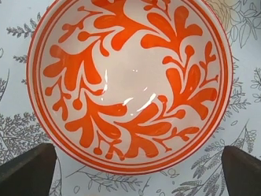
| the orange-red bowl at (130, 72) forward separation from the gripper tips along the gripper's axis | 3.1 inches |
